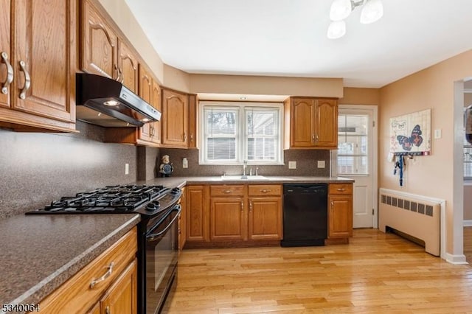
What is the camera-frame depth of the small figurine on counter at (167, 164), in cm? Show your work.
Opposite edges: (166, 154), (166, 177)
Physical size across the line of sight ≈ 32.6 cm
Size in pixels = 177 - 154 = 23 px
Focal length ≈ 240 px
Depth = focal length · physical size / size in pixels = 240 · 32.6 / 23 = 340.2 cm
